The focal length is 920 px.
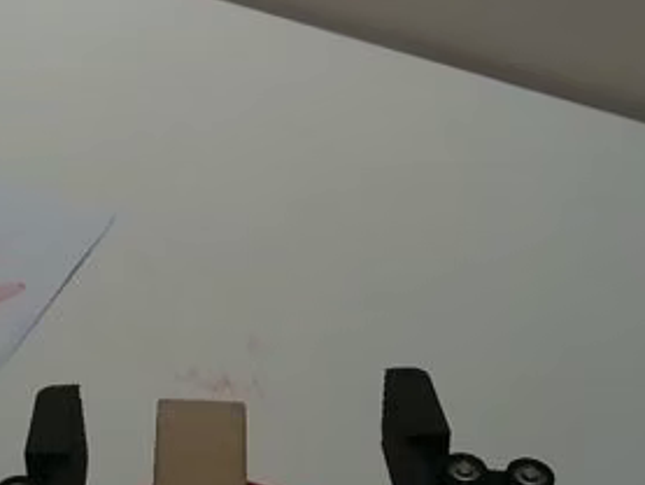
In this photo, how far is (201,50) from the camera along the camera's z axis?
354 mm

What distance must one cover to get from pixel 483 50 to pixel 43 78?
17.9 cm

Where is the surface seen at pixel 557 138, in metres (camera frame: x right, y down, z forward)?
(0.084, -0.038, 0.341)

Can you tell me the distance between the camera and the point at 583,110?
35.4cm

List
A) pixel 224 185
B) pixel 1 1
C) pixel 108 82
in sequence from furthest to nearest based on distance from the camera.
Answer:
pixel 1 1
pixel 108 82
pixel 224 185

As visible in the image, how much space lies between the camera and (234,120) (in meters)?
0.33

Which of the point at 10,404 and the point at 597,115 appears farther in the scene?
the point at 597,115

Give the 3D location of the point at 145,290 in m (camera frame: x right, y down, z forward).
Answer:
(-0.052, 0.014, 0.264)

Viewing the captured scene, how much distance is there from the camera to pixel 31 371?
0.24 m

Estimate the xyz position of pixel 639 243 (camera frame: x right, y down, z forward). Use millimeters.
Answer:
(101, 0, 309)

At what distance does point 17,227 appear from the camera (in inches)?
10.73

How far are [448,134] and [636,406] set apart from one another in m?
0.12

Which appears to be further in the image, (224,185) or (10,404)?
(224,185)

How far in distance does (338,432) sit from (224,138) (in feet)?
0.40

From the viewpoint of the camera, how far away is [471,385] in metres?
0.26

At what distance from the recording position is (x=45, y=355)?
0.794 feet

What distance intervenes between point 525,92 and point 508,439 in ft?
0.52

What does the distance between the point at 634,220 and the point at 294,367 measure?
0.440 feet

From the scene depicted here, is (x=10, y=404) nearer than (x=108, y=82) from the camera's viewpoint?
Yes

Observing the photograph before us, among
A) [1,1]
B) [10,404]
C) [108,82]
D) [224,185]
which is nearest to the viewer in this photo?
[10,404]

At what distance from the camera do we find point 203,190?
29.7cm

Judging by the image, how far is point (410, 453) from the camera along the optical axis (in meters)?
0.16

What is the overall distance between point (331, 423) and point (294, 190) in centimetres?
8.9
